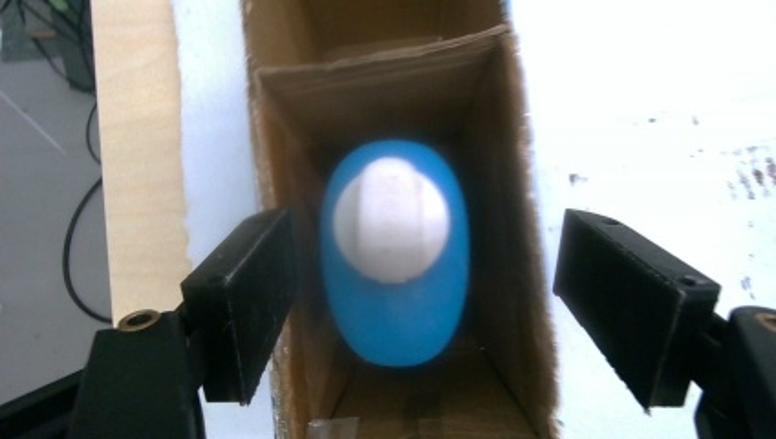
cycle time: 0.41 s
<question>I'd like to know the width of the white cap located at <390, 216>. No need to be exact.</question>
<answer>32 mm</answer>
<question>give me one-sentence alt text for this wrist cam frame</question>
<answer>Black gripper fingers on either side of an open cardboard box with a blue, white-topped bottle inside.</answer>
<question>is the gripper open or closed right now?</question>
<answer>It's open.</answer>
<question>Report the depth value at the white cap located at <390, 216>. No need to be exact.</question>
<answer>109 mm</answer>
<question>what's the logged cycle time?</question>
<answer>0.41 s</answer>
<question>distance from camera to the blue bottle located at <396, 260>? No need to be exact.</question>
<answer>110 mm</answer>
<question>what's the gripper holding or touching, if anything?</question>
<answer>It doesn't appear to be holding anything; there's nothing gripped between the fingers.</answer>
